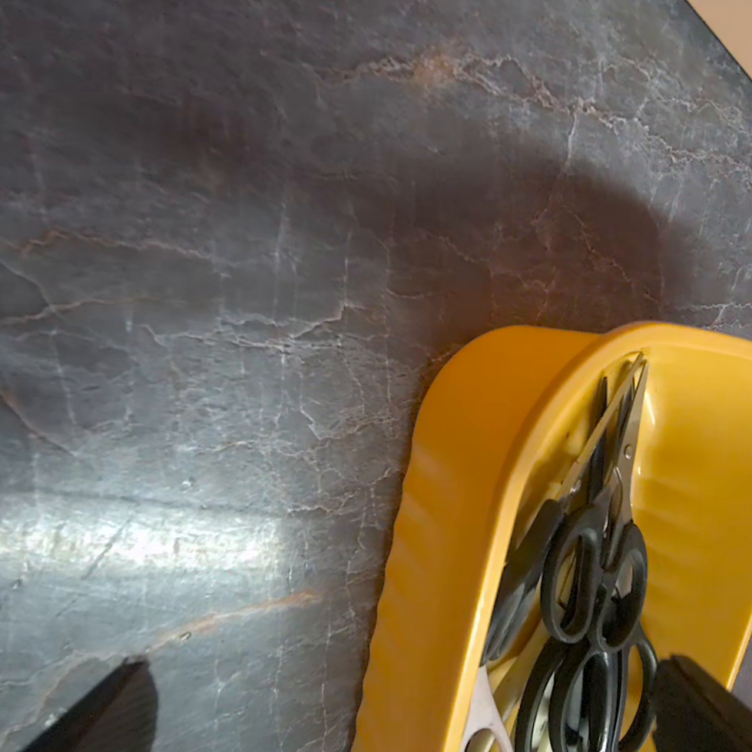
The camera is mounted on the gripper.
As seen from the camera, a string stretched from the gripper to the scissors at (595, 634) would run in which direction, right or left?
right
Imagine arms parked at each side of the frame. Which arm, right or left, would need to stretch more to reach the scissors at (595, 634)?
left
